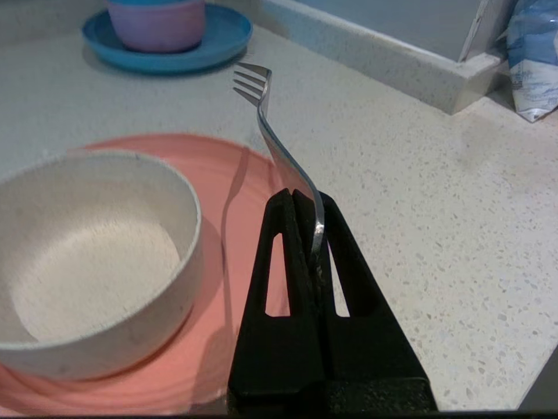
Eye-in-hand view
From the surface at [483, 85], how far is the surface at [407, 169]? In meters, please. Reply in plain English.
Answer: The Euclidean distance from the surface at [483, 85] to the surface at [407, 169] measures 0.159 m.
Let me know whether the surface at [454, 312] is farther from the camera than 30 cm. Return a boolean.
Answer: False
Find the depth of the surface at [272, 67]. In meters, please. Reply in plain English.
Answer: The surface at [272, 67] appears at a camera distance of 0.425 m.
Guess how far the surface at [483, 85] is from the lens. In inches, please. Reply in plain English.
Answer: The surface at [483, 85] is at a depth of 15.0 in.
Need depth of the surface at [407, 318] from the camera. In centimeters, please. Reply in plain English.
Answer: The camera is separated from the surface at [407, 318] by 20.0 cm.
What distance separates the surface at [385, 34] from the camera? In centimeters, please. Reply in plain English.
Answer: The camera is separated from the surface at [385, 34] by 40.1 cm.
